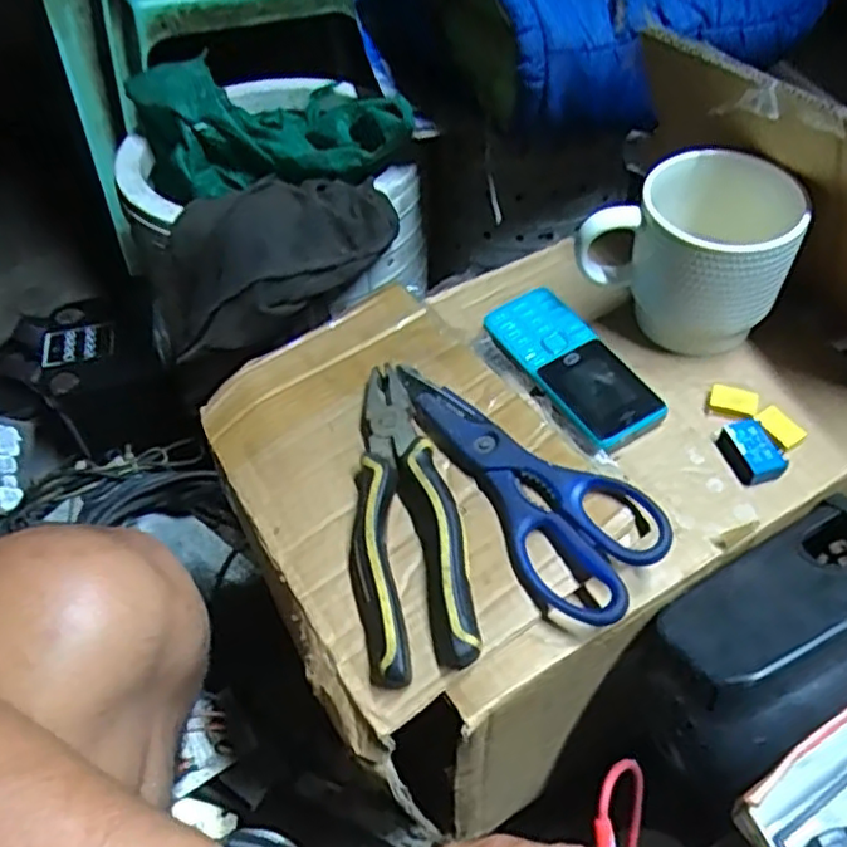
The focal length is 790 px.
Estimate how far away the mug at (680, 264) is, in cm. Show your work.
Edge pixels: (794, 176), (640, 330)
Physical size parallel to the image plane ≈ 13.7 cm
Size in the image = √((794 - 640)² + (330 - 176)²) = 218 px
Distance from the camera = focal length · physical size / size in the image = 790 · 13.7 / 218 = 49.6 cm
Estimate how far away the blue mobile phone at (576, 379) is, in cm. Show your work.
Edge pixels: (507, 302), (640, 435)
Physical size parallel to the image plane ≈ 11.8 cm
Size in the image = √((640 - 507)² + (435 - 302)²) = 188 px
Distance from the camera = focal length · physical size / size in the image = 790 · 11.8 / 188 = 49.6 cm
